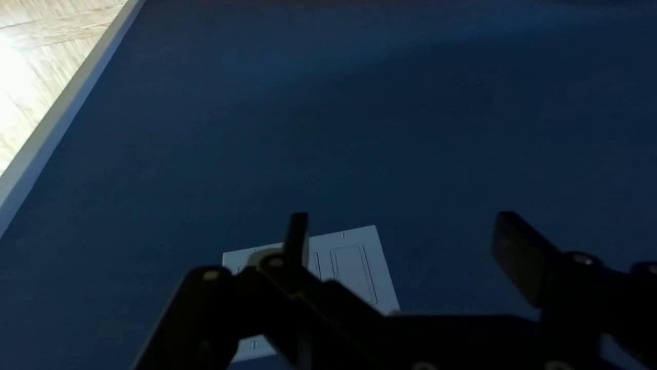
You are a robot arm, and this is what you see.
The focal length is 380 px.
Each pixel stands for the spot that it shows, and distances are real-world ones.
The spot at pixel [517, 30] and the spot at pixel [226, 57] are 0.54 m apart.
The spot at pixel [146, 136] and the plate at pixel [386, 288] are 0.45 m apart.
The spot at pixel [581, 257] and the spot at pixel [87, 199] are 0.56 m apart.
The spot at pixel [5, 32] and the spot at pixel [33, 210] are 1.11 m apart.
